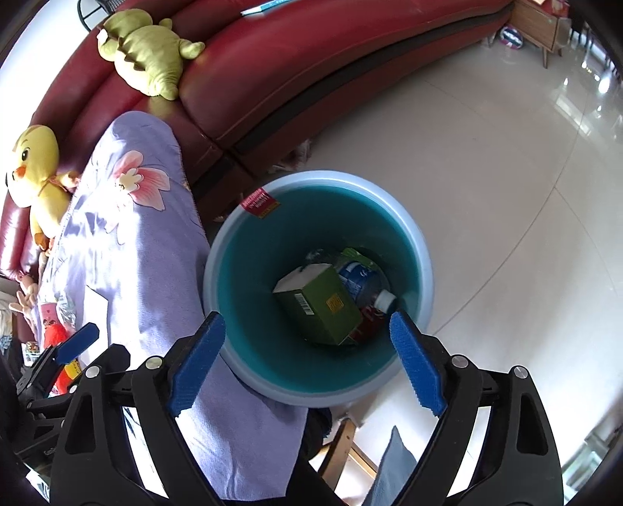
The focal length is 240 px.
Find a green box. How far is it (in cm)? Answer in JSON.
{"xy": [312, 294], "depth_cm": 30.1}
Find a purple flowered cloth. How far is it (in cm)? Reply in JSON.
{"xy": [146, 266], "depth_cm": 20.2}
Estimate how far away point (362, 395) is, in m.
0.177
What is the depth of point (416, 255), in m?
0.197
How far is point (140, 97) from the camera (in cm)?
59.7
